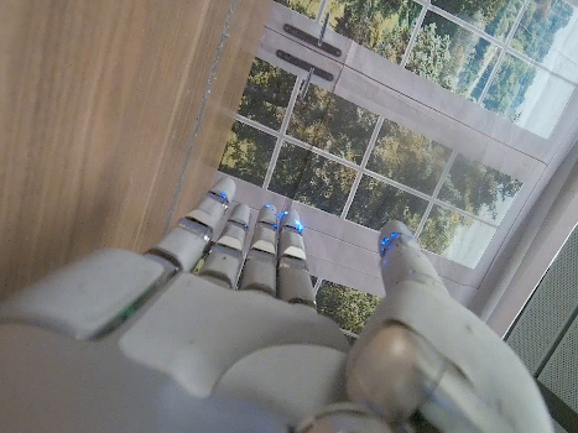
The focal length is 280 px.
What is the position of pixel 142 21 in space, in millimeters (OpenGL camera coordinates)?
(-87, 107, -174)

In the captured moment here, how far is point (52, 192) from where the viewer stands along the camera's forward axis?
0.149 meters

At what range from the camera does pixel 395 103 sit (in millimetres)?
604

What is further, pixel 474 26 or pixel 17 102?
pixel 474 26

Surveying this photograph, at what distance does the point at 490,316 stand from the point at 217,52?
85.7 cm

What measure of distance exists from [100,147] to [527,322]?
5.577ft

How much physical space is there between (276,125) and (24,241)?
1.675ft

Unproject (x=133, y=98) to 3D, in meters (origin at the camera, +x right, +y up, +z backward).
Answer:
(-0.103, 0.072, -0.192)

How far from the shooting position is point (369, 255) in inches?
26.88

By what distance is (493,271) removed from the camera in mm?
711

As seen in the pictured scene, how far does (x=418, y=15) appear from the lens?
568 mm

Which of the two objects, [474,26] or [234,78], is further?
[474,26]

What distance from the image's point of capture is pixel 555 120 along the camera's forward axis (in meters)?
0.621

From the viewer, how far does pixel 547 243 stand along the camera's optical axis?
0.668 meters

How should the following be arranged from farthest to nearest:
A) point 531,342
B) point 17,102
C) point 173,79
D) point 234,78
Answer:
point 531,342 → point 234,78 → point 173,79 → point 17,102

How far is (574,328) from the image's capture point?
1.070 m

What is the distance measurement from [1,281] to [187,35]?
204 millimetres

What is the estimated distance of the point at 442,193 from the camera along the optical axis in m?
0.656

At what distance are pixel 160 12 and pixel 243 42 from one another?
27.2 centimetres

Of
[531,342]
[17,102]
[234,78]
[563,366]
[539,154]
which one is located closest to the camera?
[17,102]

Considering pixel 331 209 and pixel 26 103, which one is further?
pixel 331 209

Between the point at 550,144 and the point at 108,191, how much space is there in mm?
873

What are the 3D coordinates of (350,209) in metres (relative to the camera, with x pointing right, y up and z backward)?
(0.149, 0.014, -0.653)
